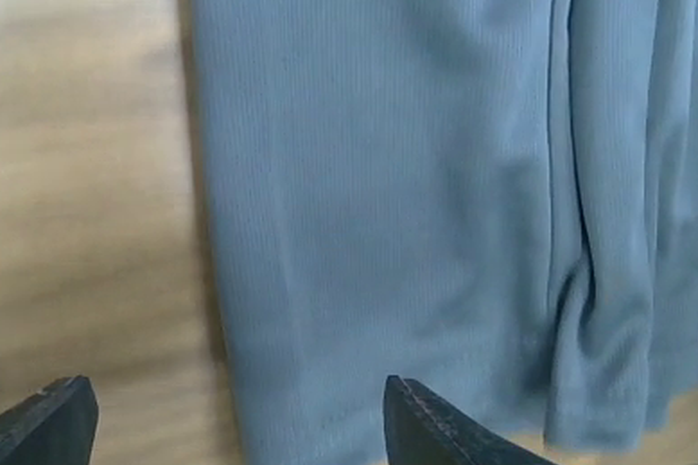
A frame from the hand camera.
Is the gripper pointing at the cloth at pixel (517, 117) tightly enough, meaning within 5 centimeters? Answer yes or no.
No
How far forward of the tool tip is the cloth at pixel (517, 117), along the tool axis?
Roughly 8.3 centimeters
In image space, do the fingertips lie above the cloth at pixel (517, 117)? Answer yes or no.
No
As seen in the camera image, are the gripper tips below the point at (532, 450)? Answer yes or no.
No
